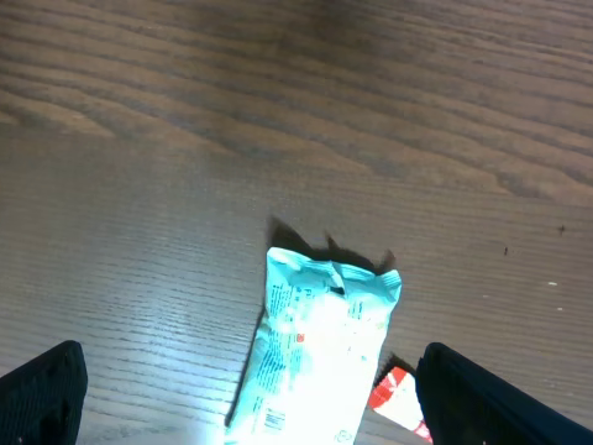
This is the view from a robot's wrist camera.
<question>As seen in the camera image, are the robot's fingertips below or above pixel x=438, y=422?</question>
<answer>above</answer>
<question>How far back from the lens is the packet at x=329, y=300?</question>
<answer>230 mm</answer>
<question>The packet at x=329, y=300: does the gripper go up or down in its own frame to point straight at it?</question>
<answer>down</answer>
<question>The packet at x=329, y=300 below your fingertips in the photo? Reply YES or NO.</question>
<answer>NO</answer>
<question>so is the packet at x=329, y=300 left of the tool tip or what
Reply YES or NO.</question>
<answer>NO</answer>
